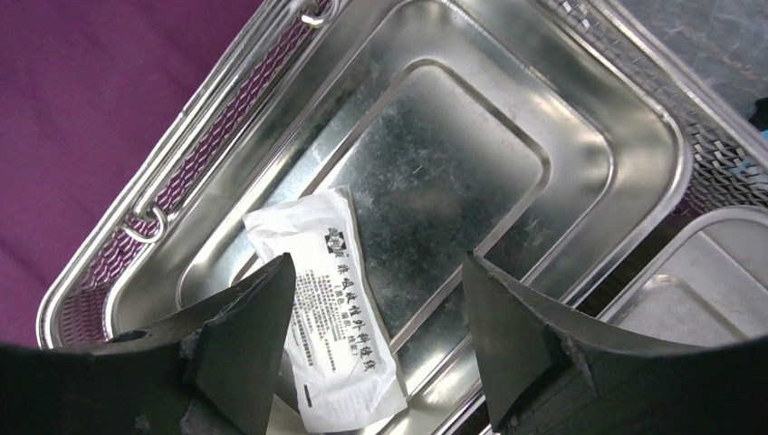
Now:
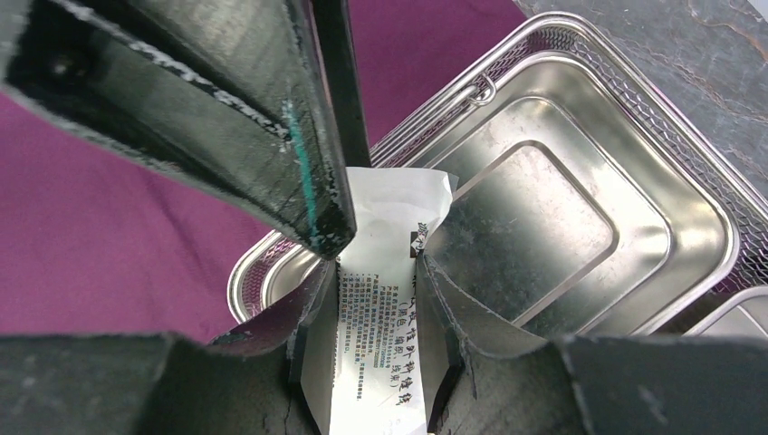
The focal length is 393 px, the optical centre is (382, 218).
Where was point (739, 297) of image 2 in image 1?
[697, 224]
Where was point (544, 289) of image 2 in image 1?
[468, 247]
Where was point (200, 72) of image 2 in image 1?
moved
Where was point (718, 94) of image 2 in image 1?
out of view
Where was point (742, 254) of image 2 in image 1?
[694, 168]
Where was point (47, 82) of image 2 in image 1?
moved
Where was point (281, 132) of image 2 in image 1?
moved
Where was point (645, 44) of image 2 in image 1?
out of view
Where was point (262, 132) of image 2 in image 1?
moved
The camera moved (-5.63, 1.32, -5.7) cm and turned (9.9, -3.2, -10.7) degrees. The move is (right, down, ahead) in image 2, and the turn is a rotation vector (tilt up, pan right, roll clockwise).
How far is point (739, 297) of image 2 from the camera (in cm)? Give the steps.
Match in image 1: (697, 224)
Lens distortion: small
Without the rotation = (697, 224) rotated by (-9.9, 3.2, 10.7) degrees = (732, 360)
Parallax in y = 360 - 297 = 63 px
Pixels from centre = 360 - 218 = 142 px
Depth = (focal length * move down - pixels from centre * move ahead) / parallax = (393 * 1.32 - 142 * (-5.7)) / 63 = (518.76 - (-809.4)) / 63 = 1328.16 / 63 = 21.1 cm
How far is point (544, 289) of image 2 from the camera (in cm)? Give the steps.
Match in image 1: (468, 247)
Lens distortion: small
Without the rotation = (468, 247) rotated by (-9.9, 3.2, 10.7) degrees = (481, 336)
Parallax in x = 481 - 544 = -63 px
Pixels from centre = 481 - 382 = 99 px
Depth = (focal length * move right - pixels from centre * move ahead) / parallax = (393 * (-5.63) - 99 * (-5.7)) / (-63) = (-2212.59 - (-564.3)) / (-63) = -1648.29 / (-63) = 26.2 cm
